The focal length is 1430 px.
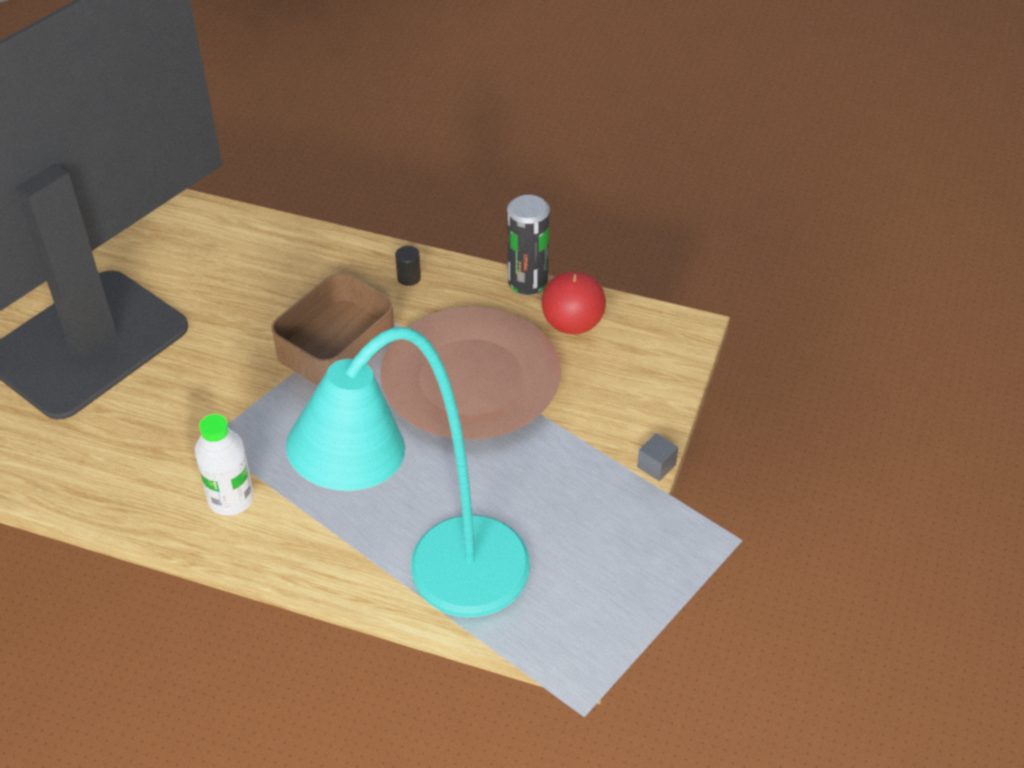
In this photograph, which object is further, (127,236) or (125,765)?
(125,765)

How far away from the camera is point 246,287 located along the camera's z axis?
1.90m

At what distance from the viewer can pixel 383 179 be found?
3300 mm

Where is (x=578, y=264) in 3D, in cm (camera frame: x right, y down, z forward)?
(14.4, -25.9, 310.8)

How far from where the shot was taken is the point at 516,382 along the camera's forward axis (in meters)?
1.78

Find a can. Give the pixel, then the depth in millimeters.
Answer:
(528,244), 1813 millimeters

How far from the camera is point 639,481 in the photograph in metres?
1.68

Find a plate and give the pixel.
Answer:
[480, 369]

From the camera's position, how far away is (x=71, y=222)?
1.66 metres

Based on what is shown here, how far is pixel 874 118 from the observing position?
344.7 centimetres

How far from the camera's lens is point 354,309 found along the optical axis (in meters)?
1.86

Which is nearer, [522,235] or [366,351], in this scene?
[366,351]

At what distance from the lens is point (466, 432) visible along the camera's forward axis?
1.71 metres

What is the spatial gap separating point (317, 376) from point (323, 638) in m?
0.85

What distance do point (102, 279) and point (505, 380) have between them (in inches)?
22.10

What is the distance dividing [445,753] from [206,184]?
5.069ft

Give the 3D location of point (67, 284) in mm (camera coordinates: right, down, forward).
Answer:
(-529, -118, 1706)

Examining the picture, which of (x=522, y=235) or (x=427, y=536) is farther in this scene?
(x=522, y=235)

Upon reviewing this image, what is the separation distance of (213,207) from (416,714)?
0.92 m
